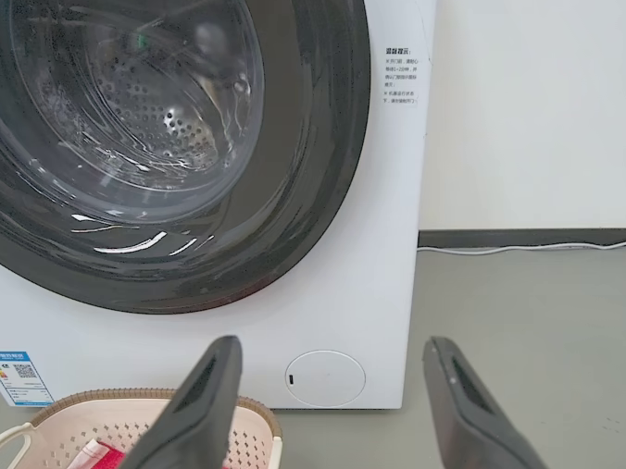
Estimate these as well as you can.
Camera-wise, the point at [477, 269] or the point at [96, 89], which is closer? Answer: point at [96, 89]
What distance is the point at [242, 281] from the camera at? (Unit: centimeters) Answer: 47.7
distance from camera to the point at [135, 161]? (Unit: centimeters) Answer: 49.1
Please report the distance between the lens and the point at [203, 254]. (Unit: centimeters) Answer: 46.3
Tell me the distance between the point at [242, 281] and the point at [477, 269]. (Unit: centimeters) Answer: 56.2
